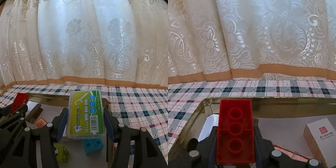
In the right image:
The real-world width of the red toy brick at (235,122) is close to 31 millimeters.
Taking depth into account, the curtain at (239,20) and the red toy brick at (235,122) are 243 millimeters apart.
